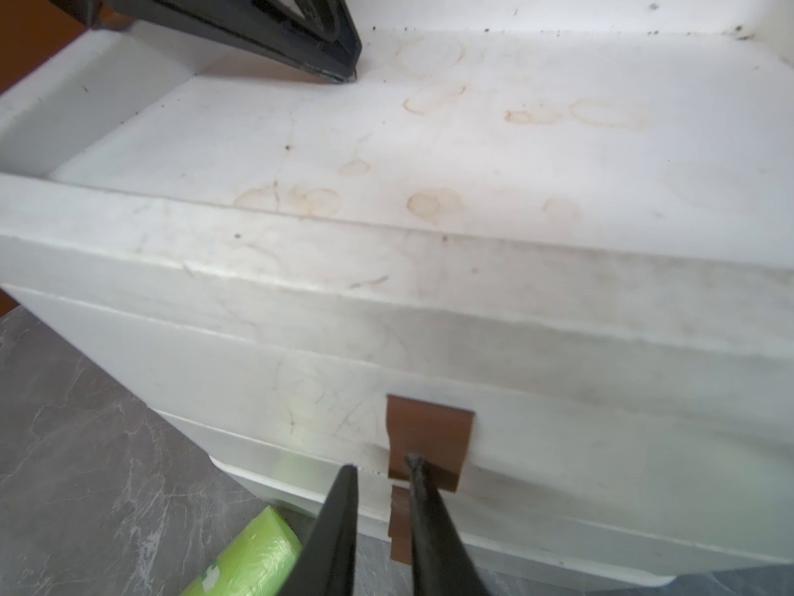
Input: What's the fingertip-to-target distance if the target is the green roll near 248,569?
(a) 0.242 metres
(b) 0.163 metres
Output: (b) 0.163 metres
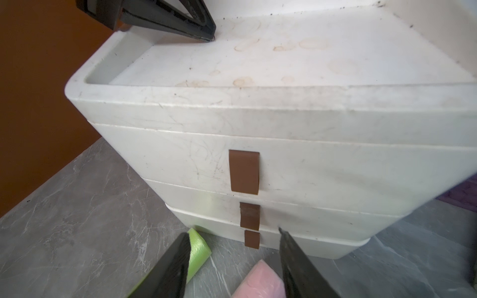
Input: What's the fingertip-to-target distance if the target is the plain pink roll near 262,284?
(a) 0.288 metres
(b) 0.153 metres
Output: (b) 0.153 metres
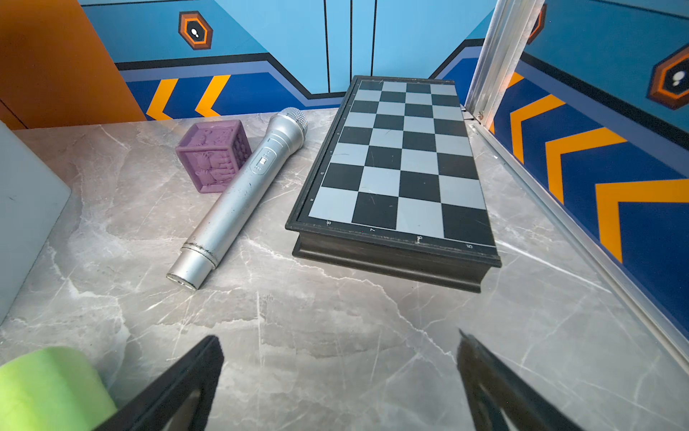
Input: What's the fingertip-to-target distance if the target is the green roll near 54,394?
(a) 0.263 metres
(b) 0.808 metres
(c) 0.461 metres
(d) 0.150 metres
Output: (d) 0.150 metres
